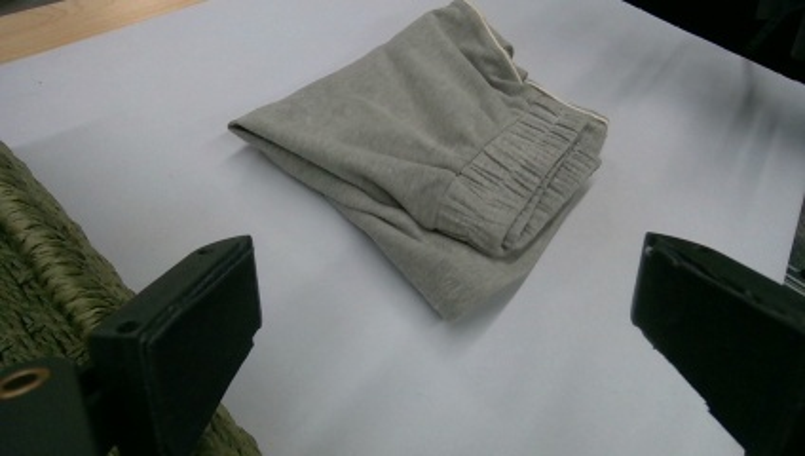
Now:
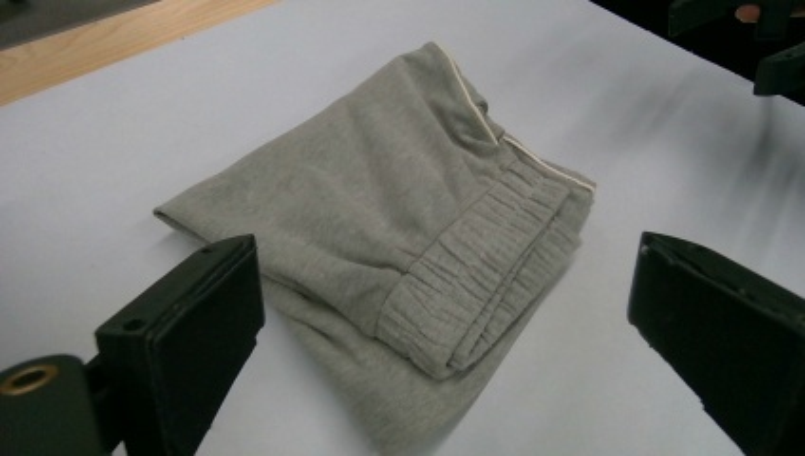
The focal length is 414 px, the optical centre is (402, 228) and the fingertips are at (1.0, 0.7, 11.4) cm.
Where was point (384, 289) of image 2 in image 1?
[443, 183]
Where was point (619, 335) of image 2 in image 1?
[636, 241]
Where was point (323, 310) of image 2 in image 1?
[388, 206]
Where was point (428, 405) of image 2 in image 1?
[490, 271]
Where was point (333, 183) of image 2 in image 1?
[383, 110]
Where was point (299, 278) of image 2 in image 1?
[369, 173]
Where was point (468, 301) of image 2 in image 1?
[513, 197]
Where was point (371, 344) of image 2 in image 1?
[432, 234]
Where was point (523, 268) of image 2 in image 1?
[555, 177]
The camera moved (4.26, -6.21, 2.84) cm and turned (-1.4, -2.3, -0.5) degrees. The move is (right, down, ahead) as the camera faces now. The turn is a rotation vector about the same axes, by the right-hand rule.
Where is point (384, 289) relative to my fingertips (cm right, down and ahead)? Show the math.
Match in image 1: (443, 183)
Lens distortion: small
Without the rotation = (443, 183) rotated by (1.4, 2.3, 0.5) degrees = (460, 173)
Parallax in y = 173 - 289 = -116 px
Pixels from centre = 173 - 228 = -55 px
Depth = (focal length × move down - pixels from centre × move ahead) / parallax = (414 × (-6.21) - (-55) × 2.84) / (-116) = (-2570.94 - (-156.2)) / (-116) = -2414.74 / (-116) = 20.8 cm
Right of the camera = (x - centre x) × depth / focal length = (384 - 402) × 20.8 / 414 = -0.9 cm
Down from the camera = (y - centre y) × depth / focal length = (289 - 228) × 20.8 / 414 = 3.1 cm
From the fingertips = (right, down, depth) - fingertips = (-0.9, 3.1, 20.8) - (1.0, 0.7, 11.4) = (-1.9, 2.4, 9.4) cm
Would closing now pinch that exact spot? no
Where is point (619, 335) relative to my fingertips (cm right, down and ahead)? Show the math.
Match in image 1: (636, 241)
Lens distortion: small
Without the rotation = (636, 241) rotated by (1.4, 2.3, 0.5) degrees = (658, 233)
Parallax in y = 233 - 335 = -102 px
Pixels from centre = 233 - 228 = 5 px
Depth = (focal length × move down - pixels from centre × move ahead) / parallax = (414 × (-6.21) - 5 × 2.84) / (-102) = (-2570.94 - 14.2) / (-102) = -2585.14 / (-102) = 25.3 cm
Right of the camera ≈ 13.4 cm
Down from the camera ≈ 6.6 cm
From the fingertips = (right, down, depth) - fingertips = (13.4, 6.6, 25.3) - (1.0, 0.7, 11.4) = (12.4, 5.9, 13.9) cm
Would closing now pinch that exact spot? no
